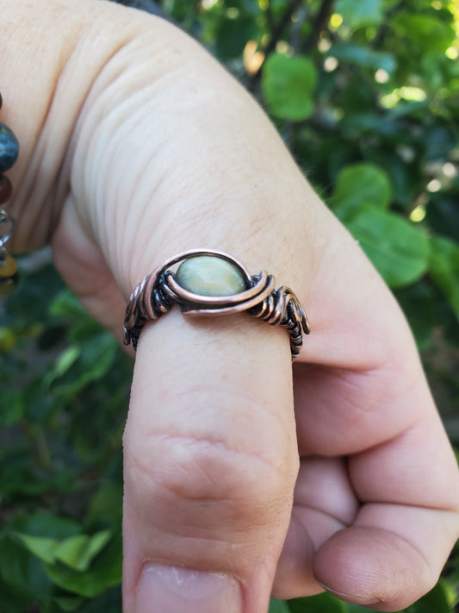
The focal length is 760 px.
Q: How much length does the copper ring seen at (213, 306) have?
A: I'd guess 2.2 centimeters.
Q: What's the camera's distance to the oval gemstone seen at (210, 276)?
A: Roughly 9.8 centimeters from the viewpoint.
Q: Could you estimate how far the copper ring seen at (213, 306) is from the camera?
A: 9.7 centimeters from the camera.
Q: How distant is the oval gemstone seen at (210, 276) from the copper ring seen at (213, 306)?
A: Straight line: 0.4 centimeters.
